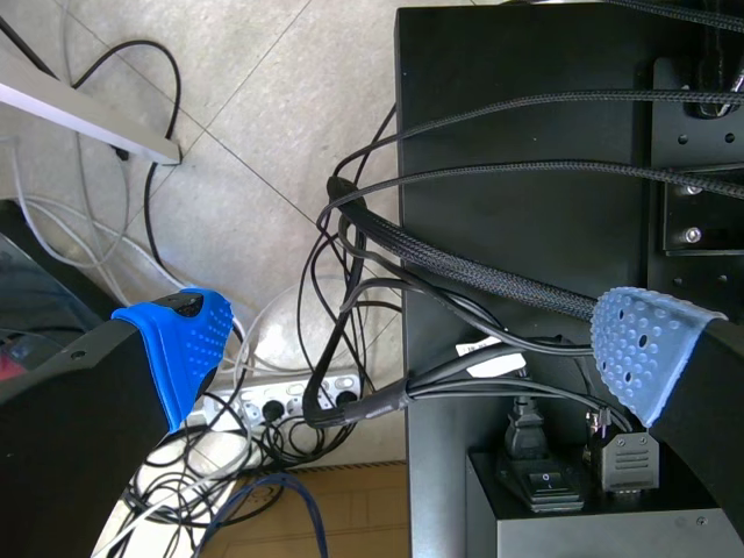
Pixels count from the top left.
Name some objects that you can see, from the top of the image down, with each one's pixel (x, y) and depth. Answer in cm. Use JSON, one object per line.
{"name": "white cable", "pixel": [37, 202], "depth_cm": 77.7}
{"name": "black braided cable", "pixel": [442, 263], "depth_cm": 28.3}
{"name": "white cable", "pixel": [244, 352], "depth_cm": 80.6}
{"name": "white power strip", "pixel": [259, 392], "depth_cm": 77.5}
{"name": "blue cable", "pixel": [285, 480], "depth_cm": 59.0}
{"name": "cardboard box", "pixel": [364, 508], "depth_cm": 69.0}

